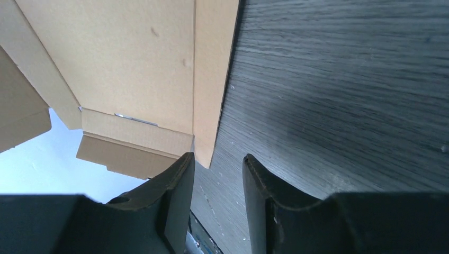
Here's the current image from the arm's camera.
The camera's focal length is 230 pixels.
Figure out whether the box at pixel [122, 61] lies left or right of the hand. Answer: left
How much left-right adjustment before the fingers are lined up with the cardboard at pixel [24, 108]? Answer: For the cardboard at pixel [24, 108]: 7.9 in left.
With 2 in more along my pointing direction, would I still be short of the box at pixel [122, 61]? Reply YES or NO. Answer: YES
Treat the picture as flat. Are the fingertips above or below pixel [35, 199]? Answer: The fingertips appear above pixel [35, 199] in the picture.
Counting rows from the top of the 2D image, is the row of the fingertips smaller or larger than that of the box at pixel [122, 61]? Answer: The row number is larger for the fingertips.
